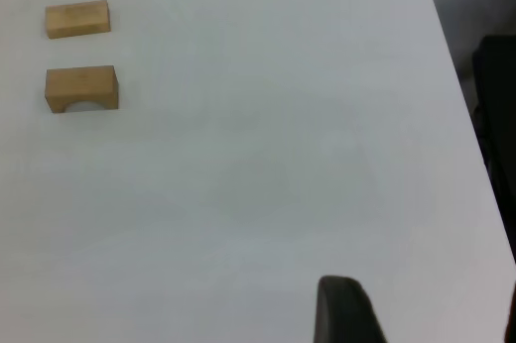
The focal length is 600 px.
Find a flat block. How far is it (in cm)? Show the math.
Location: (77, 20)
Edges: (45, 23), (109, 16)
Apparent span = √((109 - 45)² + (23 - 16)²) = 64 px
True span ≈ 6.3 cm
Depth = focal length · true span / apparent span = 600 · 6.3 / 64 = 59.1 cm
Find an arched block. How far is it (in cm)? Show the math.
Location: (81, 88)
Edges: (44, 91), (117, 87)
Apparent span = √((117 - 44)² + (91 - 87)²) = 73 px
True span ≈ 6.4 cm
Depth = focal length · true span / apparent span = 600 · 6.4 / 73 = 52.6 cm
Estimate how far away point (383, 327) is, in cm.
45.2
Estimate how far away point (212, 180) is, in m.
0.514
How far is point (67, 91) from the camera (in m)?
0.534
